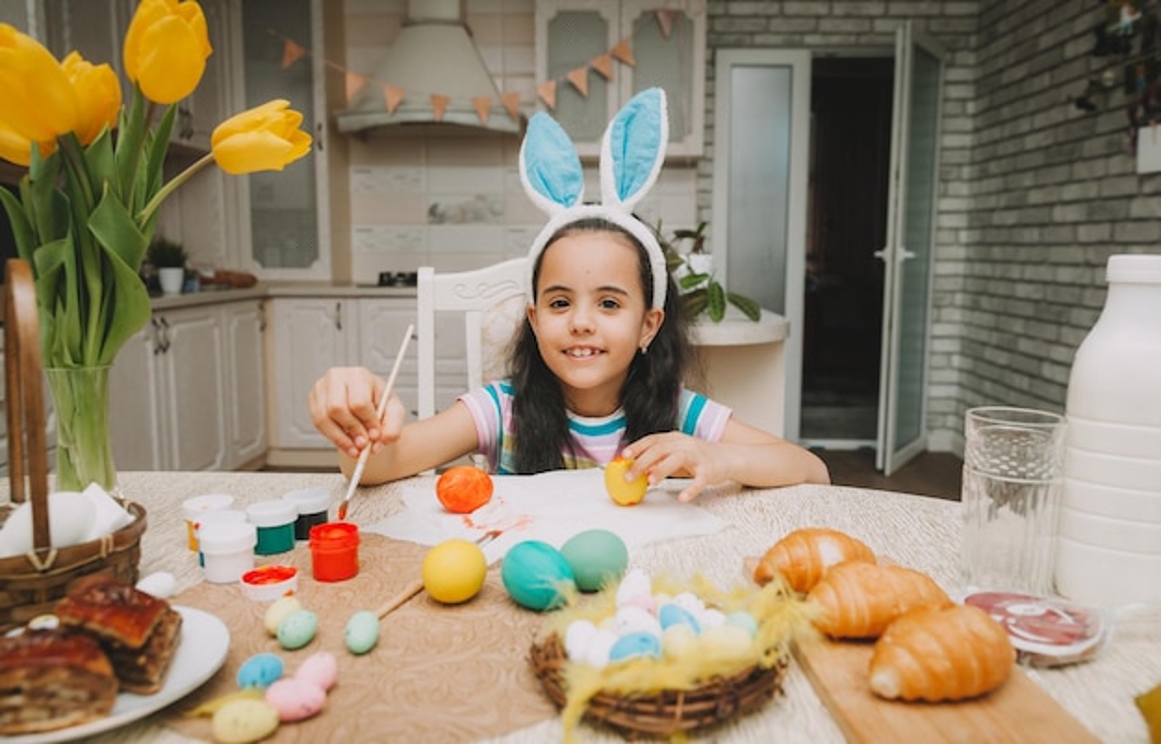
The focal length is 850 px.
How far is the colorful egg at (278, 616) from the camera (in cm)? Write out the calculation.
Endpoints: (264, 629), (297, 596)
Physical span ≈ 3.6 cm
Span in the image = sqrt((297 - 264)^2 + (629 - 596)^2) = 47 px
Distance = focal length * physical span / span in the image = 850 * 3.6 / 47 = 65.1 cm
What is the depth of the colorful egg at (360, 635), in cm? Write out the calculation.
Endpoints: (361, 610), (361, 655)
Physical span ≈ 3.3 cm
Span in the image = 655 - 610 = 45 px
Distance = focal length * physical span / span in the image = 850 * 3.3 / 45 = 62.3 cm
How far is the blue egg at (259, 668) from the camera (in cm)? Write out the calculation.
Endpoints: (237, 671), (283, 671)
Physical span ≈ 3.1 cm
Span in the image = 283 - 237 = 46 px
Distance = focal length * physical span / span in the image = 850 * 3.1 / 46 = 57.3 cm
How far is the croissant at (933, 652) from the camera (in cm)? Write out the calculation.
Endpoints: (870, 656), (1016, 656)
Physical span ≈ 9.2 cm
Span in the image = 1016 - 870 = 146 px
Distance = focal length * physical span / span in the image = 850 * 9.2 / 146 = 53.6 cm
